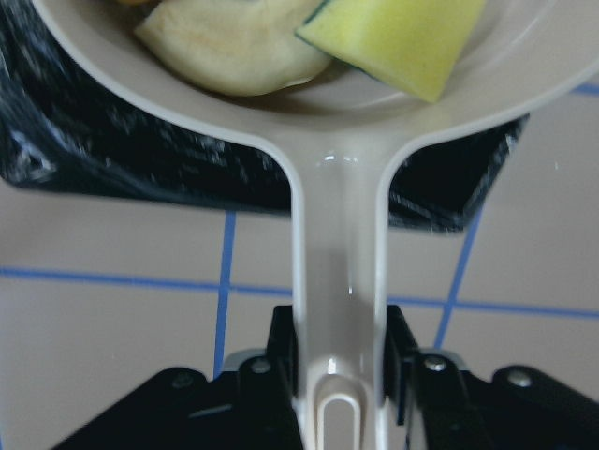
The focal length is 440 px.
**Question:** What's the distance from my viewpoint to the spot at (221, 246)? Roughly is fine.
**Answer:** ~16 inches

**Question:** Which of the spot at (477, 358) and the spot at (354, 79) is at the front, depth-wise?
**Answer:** the spot at (354, 79)

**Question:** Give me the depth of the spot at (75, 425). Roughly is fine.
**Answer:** ~18 inches

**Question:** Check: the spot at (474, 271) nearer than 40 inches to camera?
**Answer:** yes

